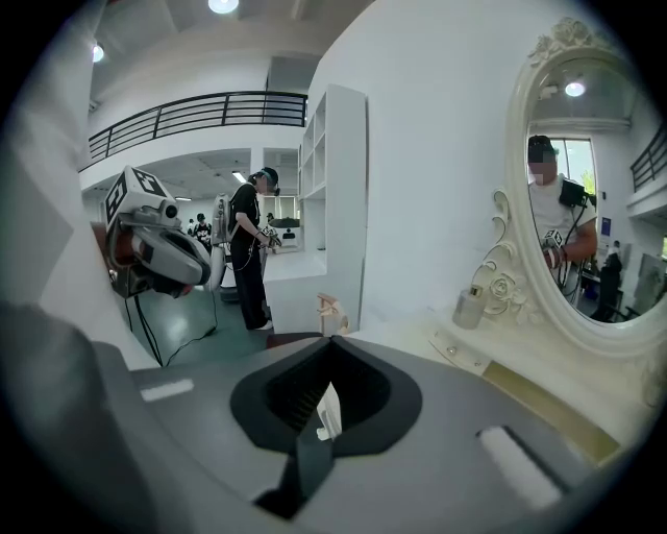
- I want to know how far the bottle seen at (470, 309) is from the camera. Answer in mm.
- 288 mm
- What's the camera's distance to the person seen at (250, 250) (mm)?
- 1249 mm
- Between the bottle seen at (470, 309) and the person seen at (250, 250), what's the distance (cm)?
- 142.4 cm
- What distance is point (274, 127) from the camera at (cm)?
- 211.4 cm
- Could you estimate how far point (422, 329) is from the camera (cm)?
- 44.9 cm
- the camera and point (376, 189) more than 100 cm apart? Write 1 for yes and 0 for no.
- 0
